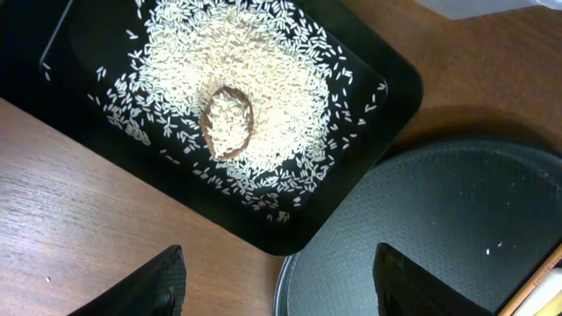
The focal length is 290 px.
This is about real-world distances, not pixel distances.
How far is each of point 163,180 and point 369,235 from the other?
0.636 feet

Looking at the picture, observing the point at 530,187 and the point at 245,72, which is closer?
the point at 245,72

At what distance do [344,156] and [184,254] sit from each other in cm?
16.9

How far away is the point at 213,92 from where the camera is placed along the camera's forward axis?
0.20 meters

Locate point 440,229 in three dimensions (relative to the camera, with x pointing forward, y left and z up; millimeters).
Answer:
(285, -158, -71)

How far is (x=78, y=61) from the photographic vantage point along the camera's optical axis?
195 millimetres

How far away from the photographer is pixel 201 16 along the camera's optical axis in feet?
0.63

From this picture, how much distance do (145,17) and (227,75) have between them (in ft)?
0.22

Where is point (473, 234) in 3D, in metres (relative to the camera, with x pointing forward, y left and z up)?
(0.291, -0.197, -0.078)

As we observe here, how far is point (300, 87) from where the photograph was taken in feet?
0.69

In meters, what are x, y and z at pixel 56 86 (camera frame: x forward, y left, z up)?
(0.198, 0.159, 0.051)

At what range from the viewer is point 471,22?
0.24m

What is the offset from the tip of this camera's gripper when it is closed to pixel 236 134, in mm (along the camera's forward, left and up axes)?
(98, 30, 50)

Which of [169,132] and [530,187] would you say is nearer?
[169,132]

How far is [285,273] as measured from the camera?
0.855 feet

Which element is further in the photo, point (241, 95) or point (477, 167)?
point (477, 167)

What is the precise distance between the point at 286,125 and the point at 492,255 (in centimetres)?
26.9

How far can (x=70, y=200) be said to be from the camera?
0.806 ft

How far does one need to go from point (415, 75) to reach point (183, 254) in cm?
24.2

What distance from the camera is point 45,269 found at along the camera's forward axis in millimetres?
264

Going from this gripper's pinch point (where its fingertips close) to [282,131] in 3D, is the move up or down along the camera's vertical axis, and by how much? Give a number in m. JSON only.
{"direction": "up", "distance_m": 0.055}

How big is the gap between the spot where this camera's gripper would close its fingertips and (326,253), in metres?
0.20

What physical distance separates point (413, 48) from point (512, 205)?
0.19 meters

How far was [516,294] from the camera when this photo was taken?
12.50 inches

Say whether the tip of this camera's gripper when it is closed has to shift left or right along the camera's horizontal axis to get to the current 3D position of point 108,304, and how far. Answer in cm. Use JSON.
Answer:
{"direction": "left", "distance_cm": 3.6}
